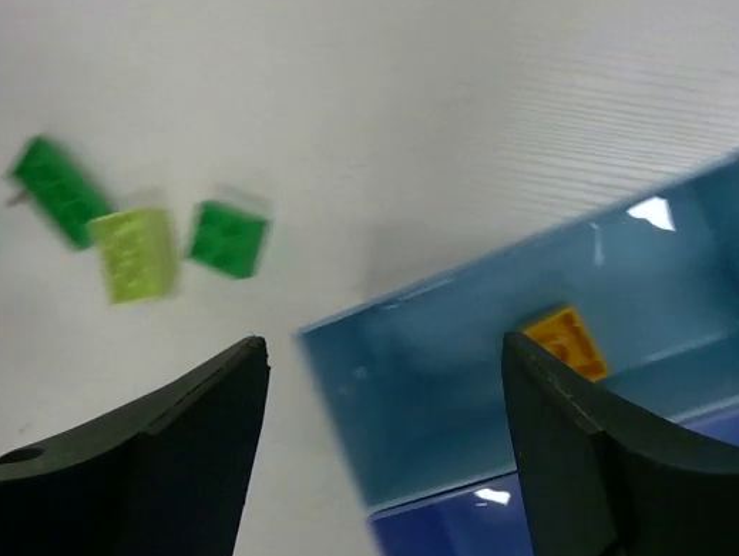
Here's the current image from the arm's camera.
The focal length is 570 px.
need distance pixel (600,208) to pixel (150,237)
I need it in mm. No need to be exact. Answer in JSON. Answer: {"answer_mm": 222}
Say the depth of pixel (298,0). I need it in mm. No need to be exact. Answer in JSON. Answer: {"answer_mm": 278}
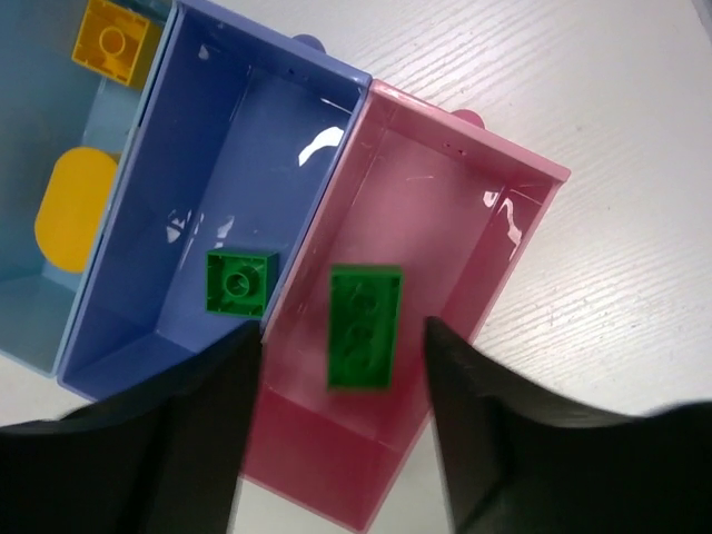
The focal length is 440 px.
need distance pixel (414,279) to pixel (432,441)
I need it in mm. No need to be exact. Answer in JSON. Answer: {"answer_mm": 96}
Say the depth of pixel (185,194). I need it in mm. No need to be exact. Answer in JSON. Answer: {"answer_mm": 214}
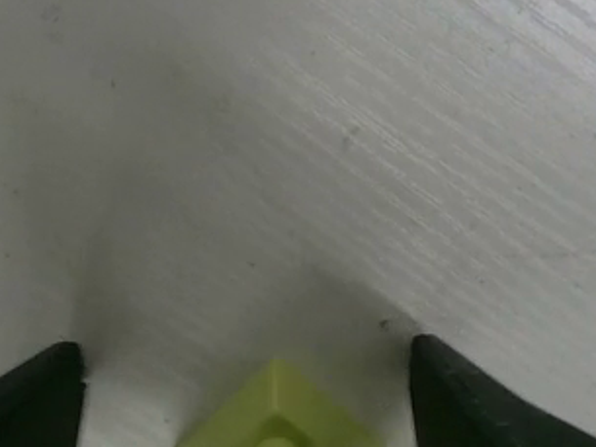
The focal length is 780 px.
need distance pixel (20,178) to pixel (106,383)
I need it in mm. No need to be exact. Answer in JSON. Answer: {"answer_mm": 44}
Say the depth of pixel (57,40). I need it in mm. No need to be exact. Answer in JSON. Answer: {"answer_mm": 130}
